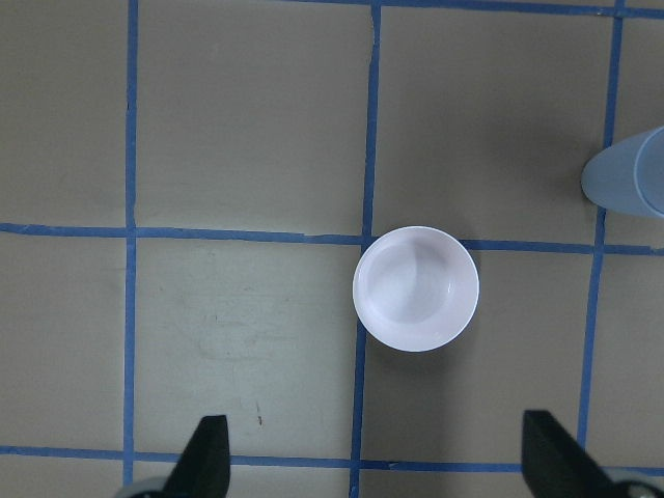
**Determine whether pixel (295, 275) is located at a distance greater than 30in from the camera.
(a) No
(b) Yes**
(a)

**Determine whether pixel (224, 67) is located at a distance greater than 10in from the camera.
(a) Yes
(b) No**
(a)

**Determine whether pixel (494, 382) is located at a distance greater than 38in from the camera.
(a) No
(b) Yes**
(a)

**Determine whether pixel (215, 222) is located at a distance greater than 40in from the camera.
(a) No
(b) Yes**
(a)

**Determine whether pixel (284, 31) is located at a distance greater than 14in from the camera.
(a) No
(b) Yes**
(b)

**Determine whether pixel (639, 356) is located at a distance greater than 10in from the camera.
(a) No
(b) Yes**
(b)

